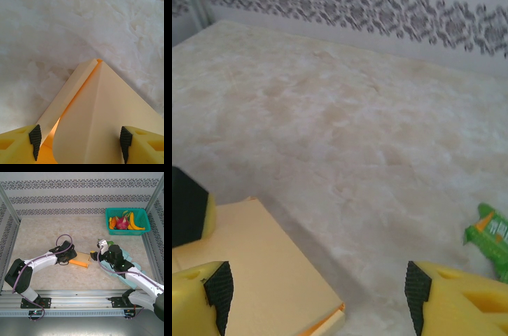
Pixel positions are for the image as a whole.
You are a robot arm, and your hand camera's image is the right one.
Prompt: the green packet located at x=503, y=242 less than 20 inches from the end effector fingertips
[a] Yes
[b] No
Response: a

